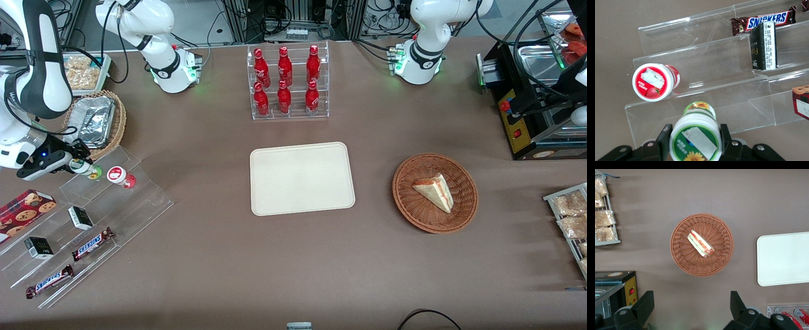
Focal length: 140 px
For the log: distance between the green gum at (x=695, y=143) and pixel (x=606, y=131)? Answer in centimetres.
36.7 cm.
Tell me which of the green gum at (x=695, y=143) and pixel (x=756, y=17) sits nearer to the lens.
The green gum at (x=695, y=143).
the depth at pixel (x=673, y=110)? Answer in centimetres.
22.4 cm.
